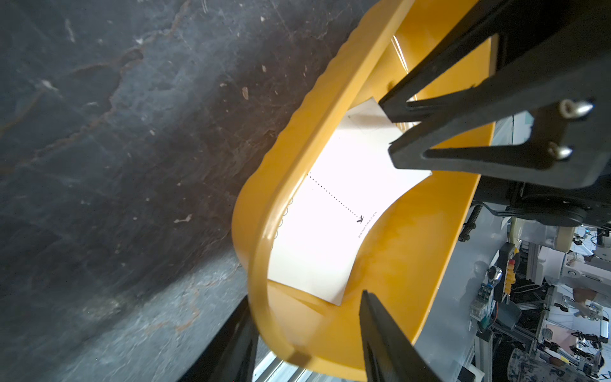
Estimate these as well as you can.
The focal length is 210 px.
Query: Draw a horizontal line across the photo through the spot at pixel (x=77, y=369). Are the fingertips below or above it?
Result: Above.
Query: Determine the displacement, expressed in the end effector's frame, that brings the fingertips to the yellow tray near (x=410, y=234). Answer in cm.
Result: right 9.0, then down 3.2, then forward 8.7
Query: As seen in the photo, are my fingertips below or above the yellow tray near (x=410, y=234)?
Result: Below.
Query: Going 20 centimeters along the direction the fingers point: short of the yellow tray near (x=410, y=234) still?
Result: No.
